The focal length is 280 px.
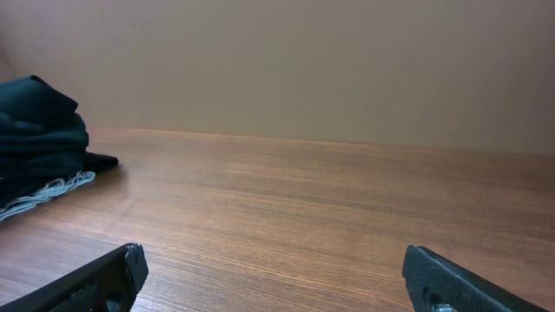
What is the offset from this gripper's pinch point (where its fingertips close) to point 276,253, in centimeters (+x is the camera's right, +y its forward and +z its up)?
(0.2, 24.5, -8.4)

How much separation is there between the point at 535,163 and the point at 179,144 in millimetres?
703

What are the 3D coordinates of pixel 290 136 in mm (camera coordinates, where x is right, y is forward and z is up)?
(37, 649, 43)

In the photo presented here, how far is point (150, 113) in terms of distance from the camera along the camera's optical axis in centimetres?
73.4

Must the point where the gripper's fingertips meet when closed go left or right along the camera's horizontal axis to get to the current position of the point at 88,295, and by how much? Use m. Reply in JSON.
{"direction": "left", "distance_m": 0.046}

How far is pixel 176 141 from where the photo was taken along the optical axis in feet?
2.21

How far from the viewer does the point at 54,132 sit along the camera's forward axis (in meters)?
0.45

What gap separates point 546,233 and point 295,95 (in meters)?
0.45

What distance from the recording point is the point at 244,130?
26.63 inches

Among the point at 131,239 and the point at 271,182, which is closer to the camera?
the point at 131,239

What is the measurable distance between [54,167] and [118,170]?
0.12 meters

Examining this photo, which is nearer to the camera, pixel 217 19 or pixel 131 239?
pixel 131 239

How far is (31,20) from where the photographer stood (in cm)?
70.6

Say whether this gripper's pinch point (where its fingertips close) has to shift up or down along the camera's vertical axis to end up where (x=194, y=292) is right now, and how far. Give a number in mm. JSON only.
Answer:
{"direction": "down", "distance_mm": 111}

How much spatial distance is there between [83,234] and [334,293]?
1.134 feet

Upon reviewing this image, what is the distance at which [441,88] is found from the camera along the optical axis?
0.52 metres

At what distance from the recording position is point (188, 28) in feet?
1.97

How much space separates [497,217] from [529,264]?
80 mm

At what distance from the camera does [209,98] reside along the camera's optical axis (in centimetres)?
66.4

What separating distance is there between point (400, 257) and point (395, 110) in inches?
12.89

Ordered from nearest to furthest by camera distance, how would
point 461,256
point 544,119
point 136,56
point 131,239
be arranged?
1. point 461,256
2. point 131,239
3. point 544,119
4. point 136,56

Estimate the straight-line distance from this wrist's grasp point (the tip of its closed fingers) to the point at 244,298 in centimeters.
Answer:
22.5

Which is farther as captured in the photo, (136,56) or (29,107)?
(136,56)

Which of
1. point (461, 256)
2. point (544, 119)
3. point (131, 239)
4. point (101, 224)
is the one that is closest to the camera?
point (461, 256)

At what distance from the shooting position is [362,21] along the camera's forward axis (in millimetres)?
504

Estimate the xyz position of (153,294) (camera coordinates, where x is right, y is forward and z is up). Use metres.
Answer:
(-0.130, 0.297, -0.148)

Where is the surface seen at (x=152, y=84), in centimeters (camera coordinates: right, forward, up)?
(-30.3, 69.1, 17.4)
